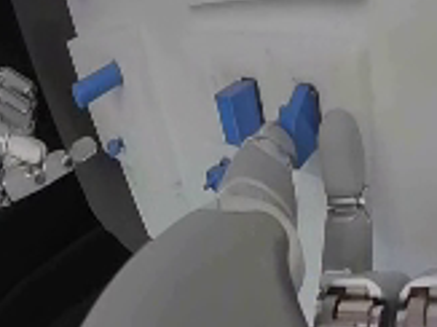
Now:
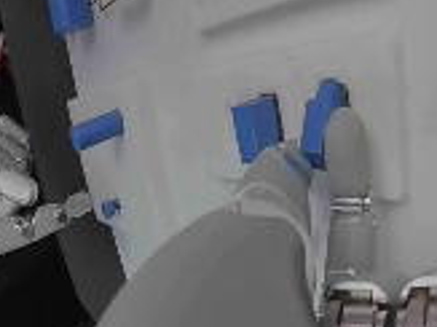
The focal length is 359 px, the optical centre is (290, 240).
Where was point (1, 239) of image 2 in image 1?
[16, 188]
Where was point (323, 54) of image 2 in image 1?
[298, 52]
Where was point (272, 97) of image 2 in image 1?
[253, 84]
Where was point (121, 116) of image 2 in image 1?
[119, 68]
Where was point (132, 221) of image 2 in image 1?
[137, 158]
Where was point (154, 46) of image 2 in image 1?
[145, 6]
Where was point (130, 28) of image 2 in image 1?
out of view
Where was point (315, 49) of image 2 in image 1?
[288, 48]
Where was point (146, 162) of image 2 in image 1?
[145, 112]
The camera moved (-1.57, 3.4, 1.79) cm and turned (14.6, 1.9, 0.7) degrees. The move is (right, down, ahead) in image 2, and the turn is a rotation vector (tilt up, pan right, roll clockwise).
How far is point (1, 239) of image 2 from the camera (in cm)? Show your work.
Same point in image 1: (16, 188)
Lens distortion: too large to triangulate
Depth ≈ 24.2 cm
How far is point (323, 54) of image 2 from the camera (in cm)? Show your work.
Same point in image 1: (298, 52)
Lens distortion: too large to triangulate
Depth ≈ 13.1 cm
